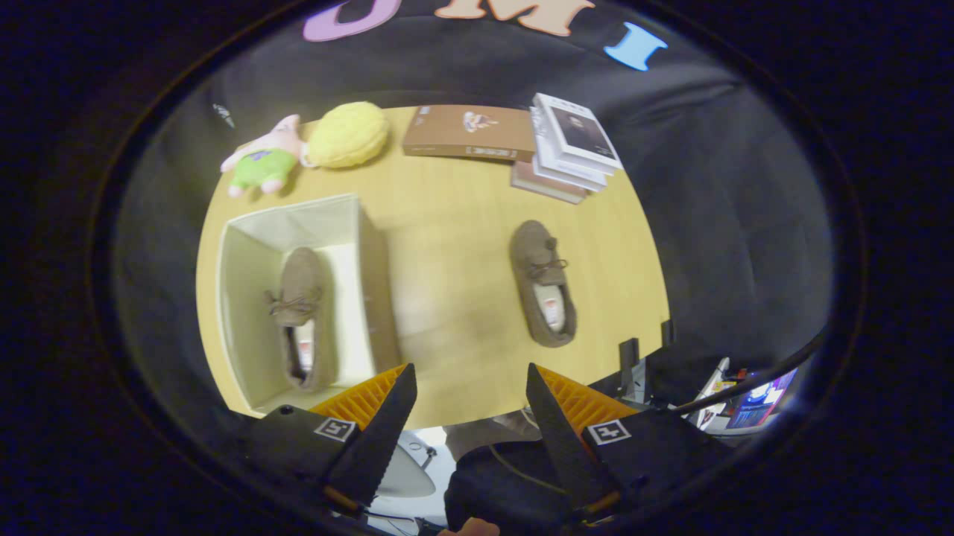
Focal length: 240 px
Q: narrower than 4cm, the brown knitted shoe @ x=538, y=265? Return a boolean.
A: False
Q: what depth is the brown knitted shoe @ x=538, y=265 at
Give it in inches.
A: 13.9in
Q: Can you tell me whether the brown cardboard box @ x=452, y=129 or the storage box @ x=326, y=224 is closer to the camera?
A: The storage box
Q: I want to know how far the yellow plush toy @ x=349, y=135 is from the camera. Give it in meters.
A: 0.306m
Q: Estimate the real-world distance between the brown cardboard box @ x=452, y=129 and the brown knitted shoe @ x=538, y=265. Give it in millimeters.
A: 349mm
